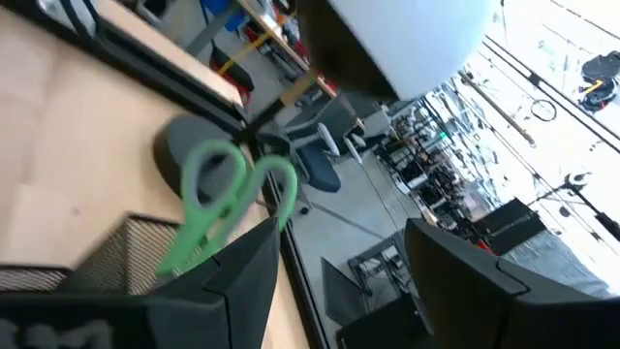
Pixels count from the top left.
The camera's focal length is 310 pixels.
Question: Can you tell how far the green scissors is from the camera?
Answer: 19.4 cm

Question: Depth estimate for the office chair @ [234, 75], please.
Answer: 225.4 cm

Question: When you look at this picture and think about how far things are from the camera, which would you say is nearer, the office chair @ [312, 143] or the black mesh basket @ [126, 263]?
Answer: the black mesh basket

